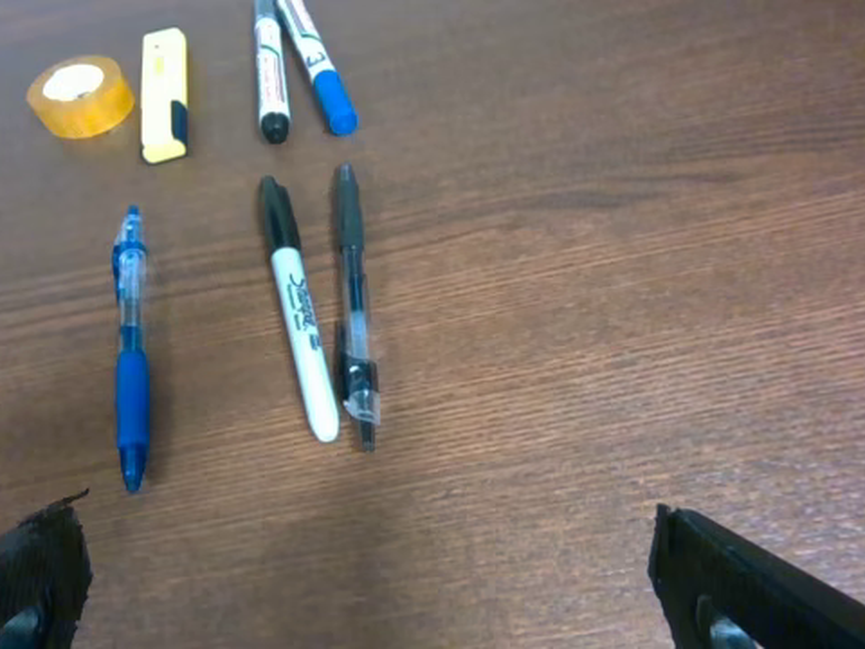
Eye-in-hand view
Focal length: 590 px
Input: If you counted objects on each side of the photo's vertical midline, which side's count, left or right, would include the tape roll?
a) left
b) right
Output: a) left
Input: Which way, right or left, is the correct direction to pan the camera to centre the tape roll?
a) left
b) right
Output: a) left
